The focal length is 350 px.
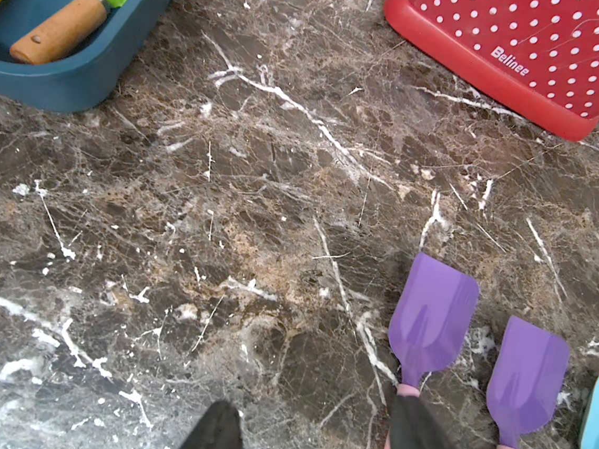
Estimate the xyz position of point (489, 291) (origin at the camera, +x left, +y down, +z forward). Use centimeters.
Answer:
(-18.8, 6.1, 34.0)

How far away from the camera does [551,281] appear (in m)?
0.36

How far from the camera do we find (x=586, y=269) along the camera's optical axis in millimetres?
376

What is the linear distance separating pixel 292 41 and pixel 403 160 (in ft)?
0.53

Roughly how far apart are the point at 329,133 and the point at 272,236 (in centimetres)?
11.4

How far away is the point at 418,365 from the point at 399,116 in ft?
0.75

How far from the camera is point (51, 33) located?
0.874 feet

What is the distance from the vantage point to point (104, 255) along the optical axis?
269 mm

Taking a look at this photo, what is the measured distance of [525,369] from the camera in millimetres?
302

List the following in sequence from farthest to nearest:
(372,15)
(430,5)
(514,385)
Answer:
(372,15)
(430,5)
(514,385)

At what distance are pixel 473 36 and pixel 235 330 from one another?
13.89 inches

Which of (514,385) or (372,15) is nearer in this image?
(514,385)

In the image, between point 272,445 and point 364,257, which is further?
point 364,257

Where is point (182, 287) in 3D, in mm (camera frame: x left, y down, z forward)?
(89, 45, 276)

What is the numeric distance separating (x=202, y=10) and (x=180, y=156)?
0.15 meters

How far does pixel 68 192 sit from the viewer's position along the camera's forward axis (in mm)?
275

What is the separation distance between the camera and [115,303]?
26.3cm

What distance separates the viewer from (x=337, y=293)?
0.995 feet

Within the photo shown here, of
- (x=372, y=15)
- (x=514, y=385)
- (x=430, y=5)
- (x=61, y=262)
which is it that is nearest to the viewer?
(x=61, y=262)

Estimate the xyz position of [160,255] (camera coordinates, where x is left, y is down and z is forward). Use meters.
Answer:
(0.107, 0.022, 0.278)

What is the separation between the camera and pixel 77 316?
25.6cm

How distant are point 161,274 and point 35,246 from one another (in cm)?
8.7
